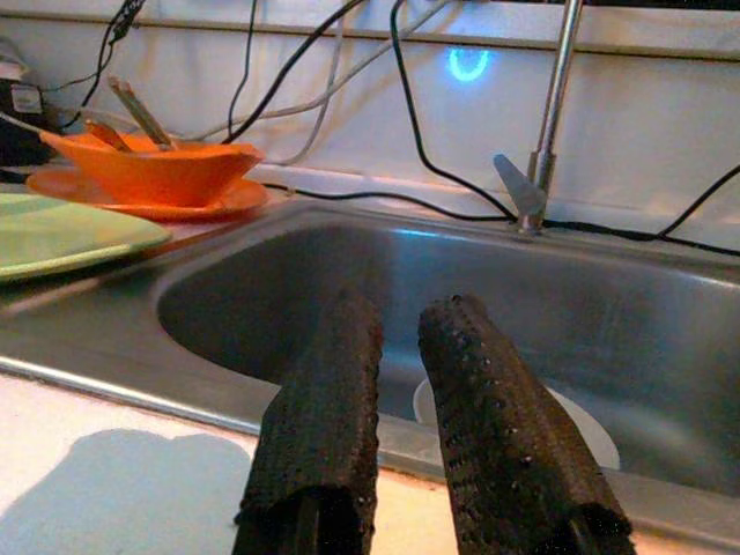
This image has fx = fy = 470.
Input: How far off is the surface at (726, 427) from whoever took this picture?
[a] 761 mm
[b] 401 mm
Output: b
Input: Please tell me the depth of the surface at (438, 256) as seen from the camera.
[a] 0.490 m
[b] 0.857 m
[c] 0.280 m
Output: a
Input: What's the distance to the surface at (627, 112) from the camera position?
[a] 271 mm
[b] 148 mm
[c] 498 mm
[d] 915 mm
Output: c
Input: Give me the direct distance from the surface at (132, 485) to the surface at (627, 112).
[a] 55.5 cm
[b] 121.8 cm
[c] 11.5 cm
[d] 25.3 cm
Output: a
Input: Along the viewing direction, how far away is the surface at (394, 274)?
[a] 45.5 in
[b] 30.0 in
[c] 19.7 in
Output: c
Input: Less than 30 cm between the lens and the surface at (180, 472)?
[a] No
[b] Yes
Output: b
